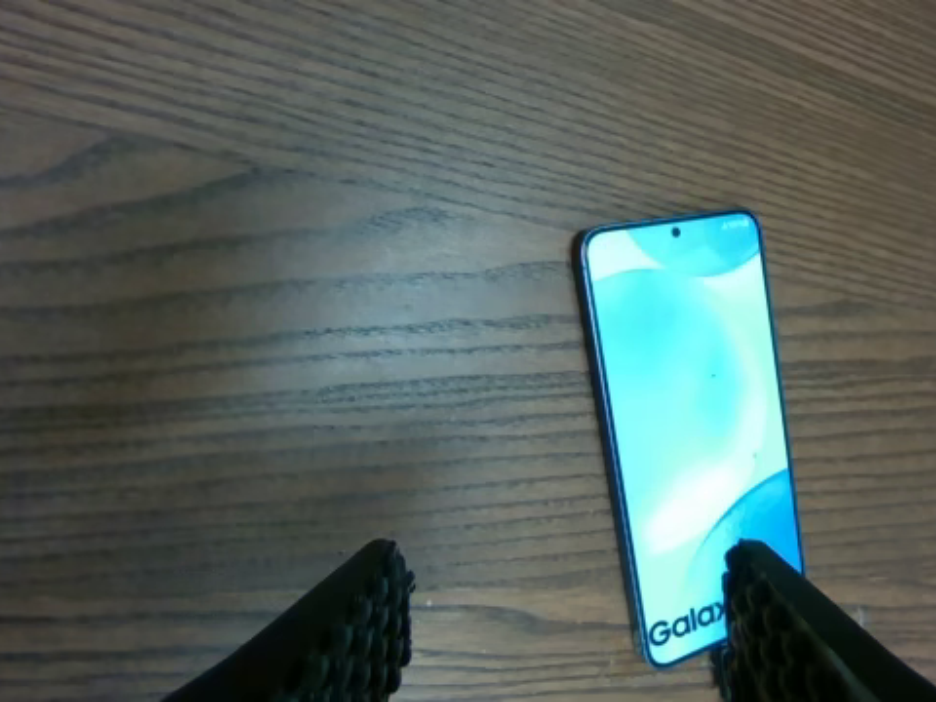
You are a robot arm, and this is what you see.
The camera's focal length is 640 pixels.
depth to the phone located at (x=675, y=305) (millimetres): 225
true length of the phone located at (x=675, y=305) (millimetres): 158
